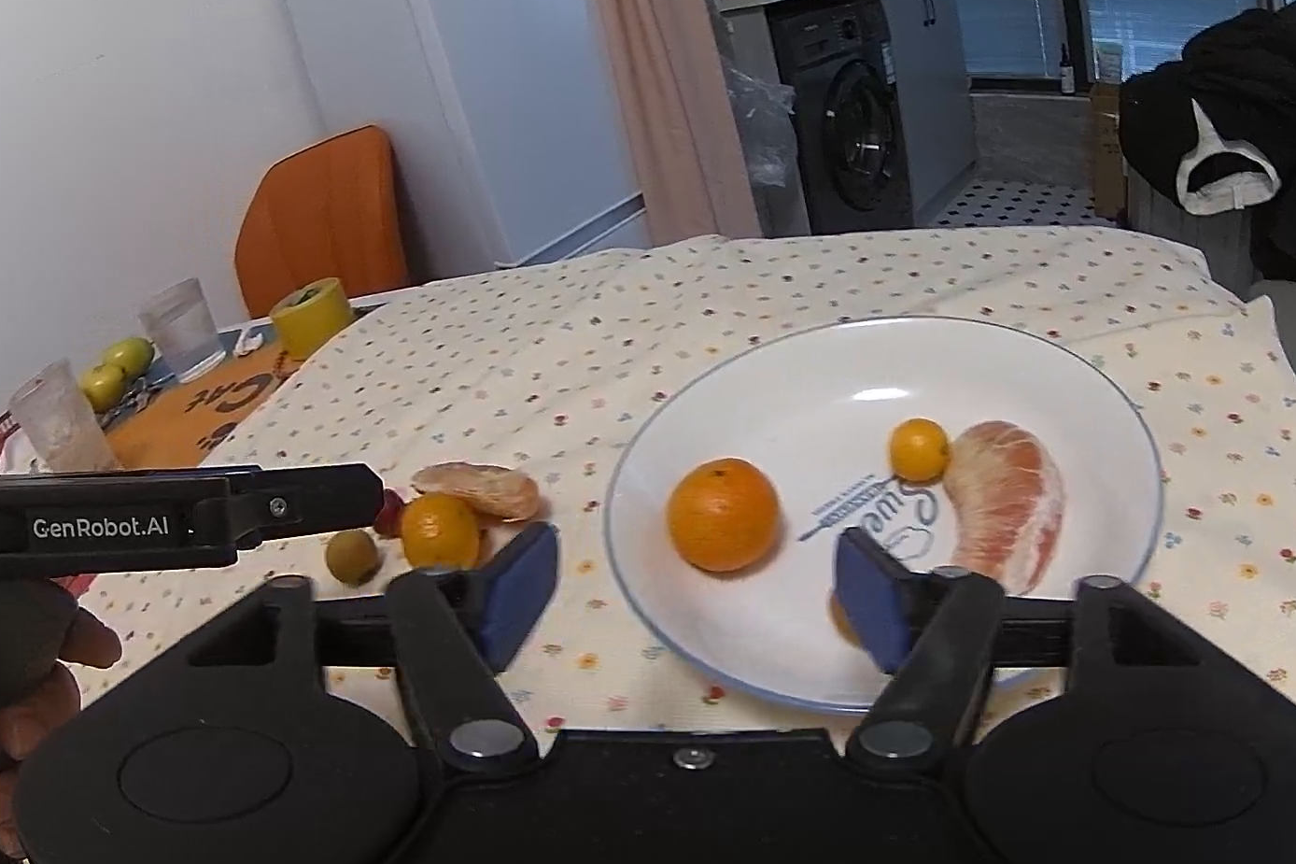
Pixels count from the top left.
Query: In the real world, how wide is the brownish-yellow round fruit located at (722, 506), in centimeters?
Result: 4.1 cm
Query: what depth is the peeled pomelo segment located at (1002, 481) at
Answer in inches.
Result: 9.4 in
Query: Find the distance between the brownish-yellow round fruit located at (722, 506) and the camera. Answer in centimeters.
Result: 24.5 cm
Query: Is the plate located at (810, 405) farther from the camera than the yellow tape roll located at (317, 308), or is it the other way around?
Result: the yellow tape roll
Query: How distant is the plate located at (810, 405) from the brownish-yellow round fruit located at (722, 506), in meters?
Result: 0.092 m
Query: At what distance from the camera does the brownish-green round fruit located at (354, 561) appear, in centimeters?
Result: 29.9 cm
